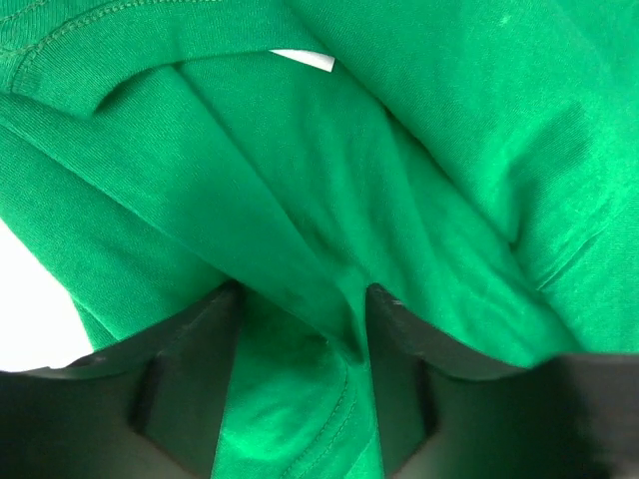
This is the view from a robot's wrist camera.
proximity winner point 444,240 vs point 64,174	point 64,174
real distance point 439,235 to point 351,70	8 cm
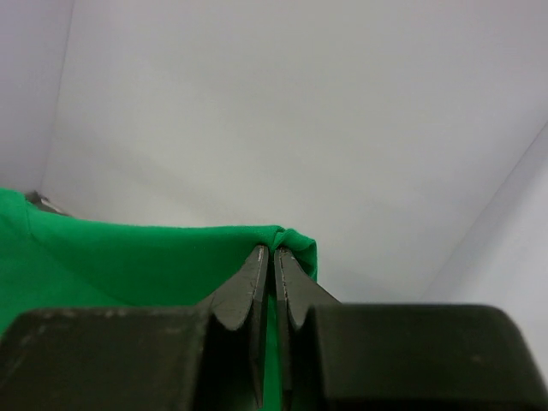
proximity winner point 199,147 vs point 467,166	point 467,166
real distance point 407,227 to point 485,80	36 cm
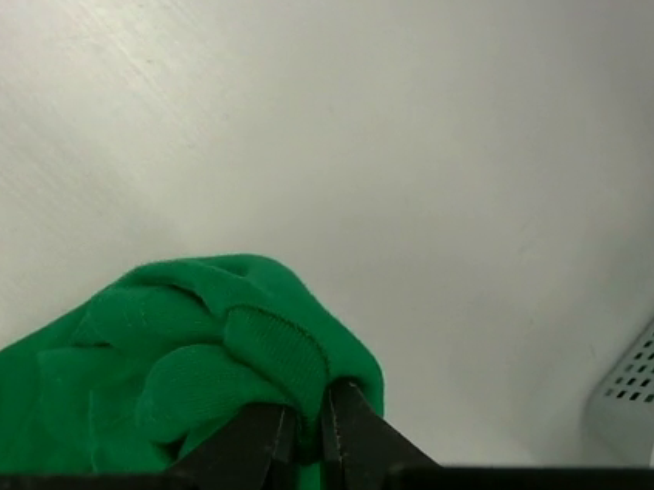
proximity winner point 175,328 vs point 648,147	point 175,328
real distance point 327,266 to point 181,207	9 cm
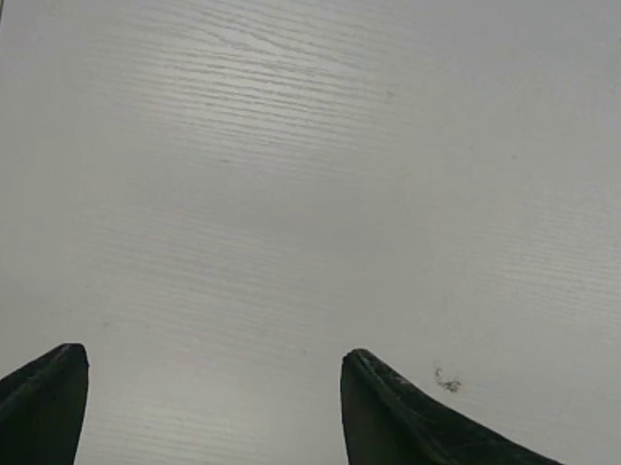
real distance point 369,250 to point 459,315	6 cm
